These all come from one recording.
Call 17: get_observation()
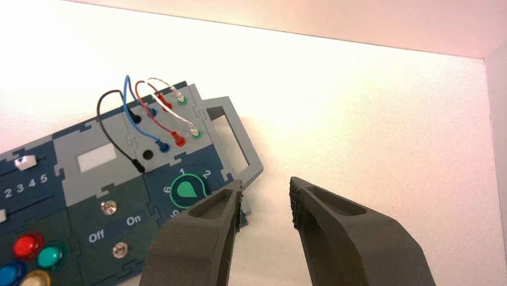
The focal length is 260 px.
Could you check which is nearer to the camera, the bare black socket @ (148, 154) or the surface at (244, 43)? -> The bare black socket @ (148, 154).
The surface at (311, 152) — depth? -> Approx. 16.7 inches.
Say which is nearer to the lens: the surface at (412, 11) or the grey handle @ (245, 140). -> The grey handle @ (245, 140).
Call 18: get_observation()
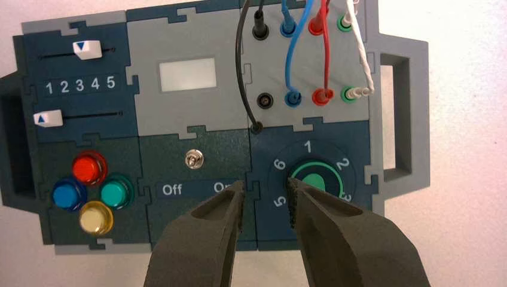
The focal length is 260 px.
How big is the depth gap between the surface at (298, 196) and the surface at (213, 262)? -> Approx. 1.9 inches.
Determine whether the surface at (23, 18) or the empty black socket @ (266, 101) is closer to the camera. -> The empty black socket @ (266, 101).
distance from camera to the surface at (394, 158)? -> Approx. 10.2 inches.
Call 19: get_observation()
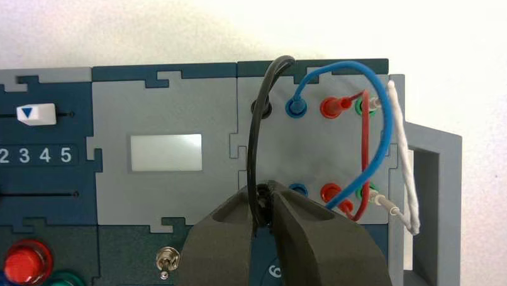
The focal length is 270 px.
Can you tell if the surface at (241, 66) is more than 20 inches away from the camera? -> No.
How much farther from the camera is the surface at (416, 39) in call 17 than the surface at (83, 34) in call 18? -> 9.6 inches.
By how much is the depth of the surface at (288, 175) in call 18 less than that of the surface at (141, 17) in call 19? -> 1.8 inches.
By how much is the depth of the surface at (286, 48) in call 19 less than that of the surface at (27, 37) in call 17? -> 10.3 inches.
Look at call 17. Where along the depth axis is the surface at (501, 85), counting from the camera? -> Approx. 17.1 inches.
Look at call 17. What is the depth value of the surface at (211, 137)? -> Approx. 13.6 inches.
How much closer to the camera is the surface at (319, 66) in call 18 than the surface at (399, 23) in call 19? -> 2.1 inches.
